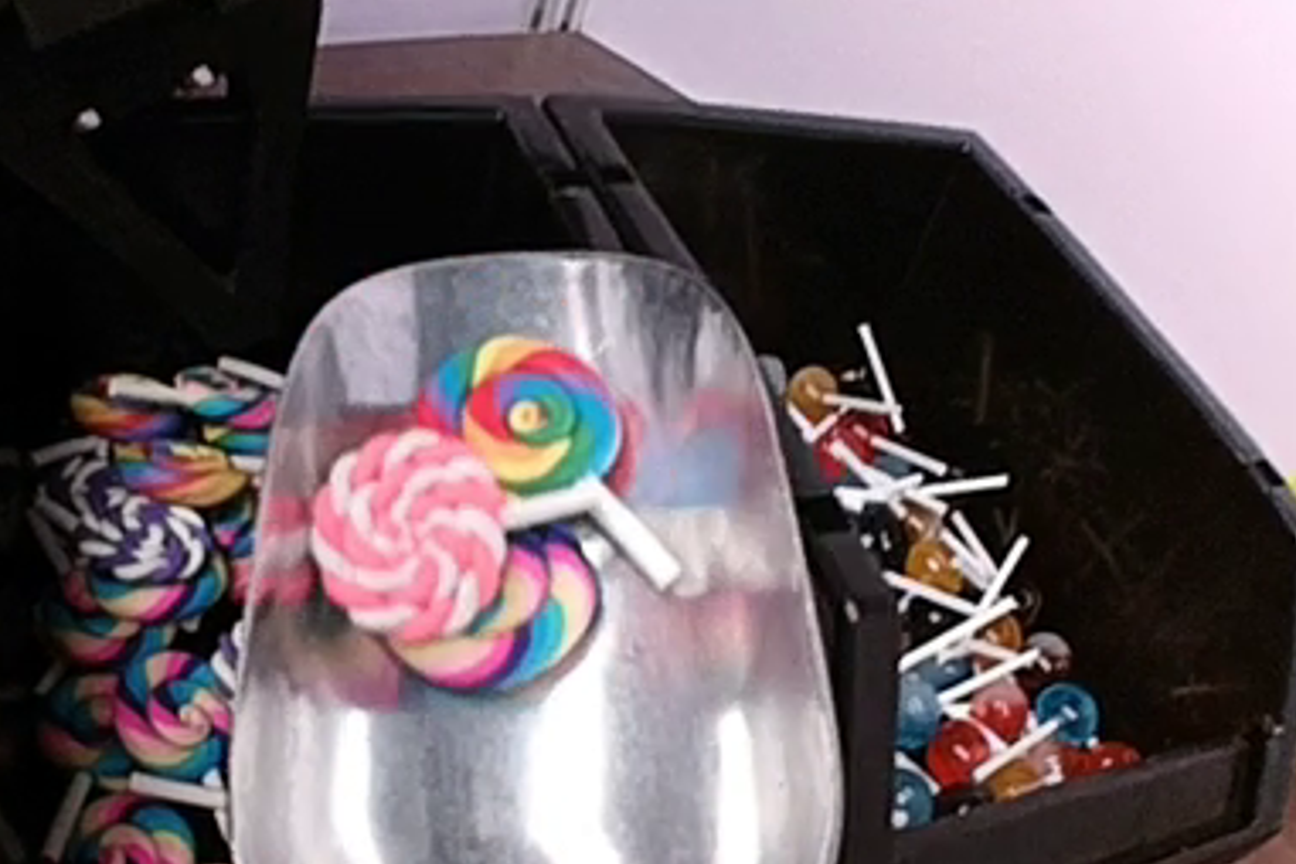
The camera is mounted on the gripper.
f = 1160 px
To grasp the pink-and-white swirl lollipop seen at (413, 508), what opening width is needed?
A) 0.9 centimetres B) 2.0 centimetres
B

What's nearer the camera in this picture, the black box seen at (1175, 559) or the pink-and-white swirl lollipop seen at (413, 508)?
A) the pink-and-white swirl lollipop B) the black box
A

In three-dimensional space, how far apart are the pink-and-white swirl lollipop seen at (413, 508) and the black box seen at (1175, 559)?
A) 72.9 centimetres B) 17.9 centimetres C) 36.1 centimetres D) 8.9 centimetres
B

